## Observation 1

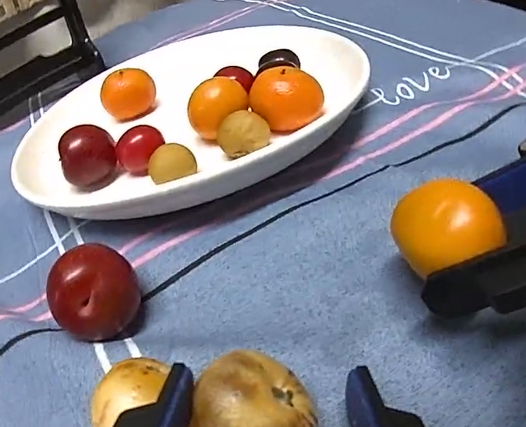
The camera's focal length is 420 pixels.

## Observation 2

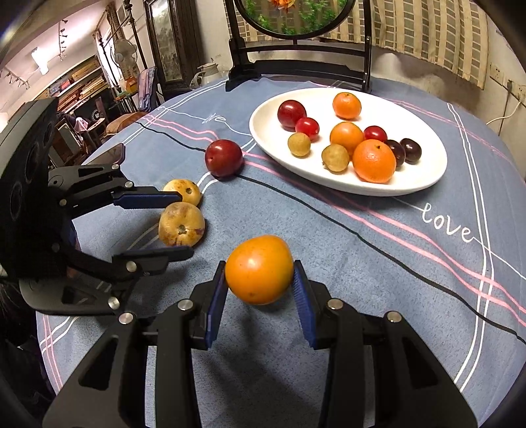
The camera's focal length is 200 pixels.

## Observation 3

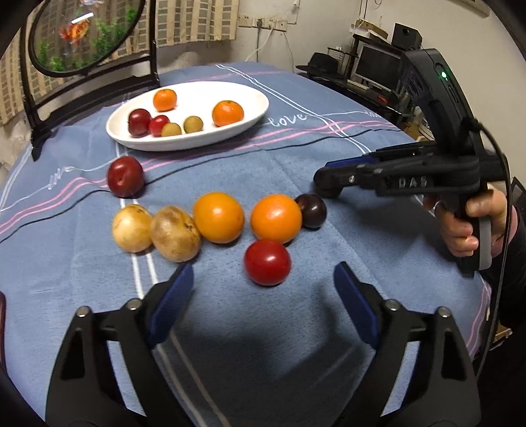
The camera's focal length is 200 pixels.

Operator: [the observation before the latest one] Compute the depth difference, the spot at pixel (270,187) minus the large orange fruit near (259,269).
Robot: By about 10.3 cm.
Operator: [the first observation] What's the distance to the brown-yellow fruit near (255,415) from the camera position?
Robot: About 10.3 cm from the camera.
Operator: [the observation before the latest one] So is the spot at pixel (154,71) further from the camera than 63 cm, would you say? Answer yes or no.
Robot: yes
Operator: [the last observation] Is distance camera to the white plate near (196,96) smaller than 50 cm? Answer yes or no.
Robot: yes
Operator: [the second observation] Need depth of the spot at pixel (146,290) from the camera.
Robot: The depth is 14.5 cm.
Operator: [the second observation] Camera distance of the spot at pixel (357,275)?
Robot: Somewhere near 12.9 cm.
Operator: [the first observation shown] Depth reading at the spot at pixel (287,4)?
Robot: Roughly 47.3 cm from the viewpoint.
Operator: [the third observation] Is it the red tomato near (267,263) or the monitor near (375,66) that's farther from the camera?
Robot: The monitor lies farther out.
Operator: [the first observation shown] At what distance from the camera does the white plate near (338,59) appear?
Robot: The white plate near (338,59) sits about 29.2 cm away.
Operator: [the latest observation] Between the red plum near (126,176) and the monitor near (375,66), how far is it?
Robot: Approximately 164.2 cm.
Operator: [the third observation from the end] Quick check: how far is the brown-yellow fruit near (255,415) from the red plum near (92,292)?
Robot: Just about 8.8 cm.
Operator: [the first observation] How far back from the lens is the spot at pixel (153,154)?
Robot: It's roughly 22.2 cm from the lens.
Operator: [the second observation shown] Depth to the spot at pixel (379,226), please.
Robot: Its depth is about 15.1 cm.
